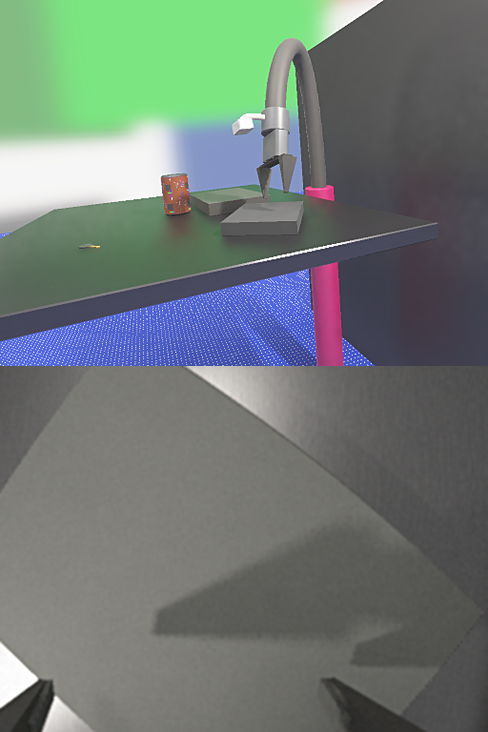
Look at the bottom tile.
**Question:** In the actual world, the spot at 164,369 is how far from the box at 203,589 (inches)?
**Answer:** 3.5 inches.

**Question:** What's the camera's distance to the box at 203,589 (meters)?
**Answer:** 0.169 meters.

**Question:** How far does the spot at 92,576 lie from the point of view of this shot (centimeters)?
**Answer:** 17.1 centimeters.

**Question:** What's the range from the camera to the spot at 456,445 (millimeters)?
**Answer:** 189 millimeters.

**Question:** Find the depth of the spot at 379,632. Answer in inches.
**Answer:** 6.6 inches.

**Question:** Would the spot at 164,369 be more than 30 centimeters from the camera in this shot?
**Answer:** No.

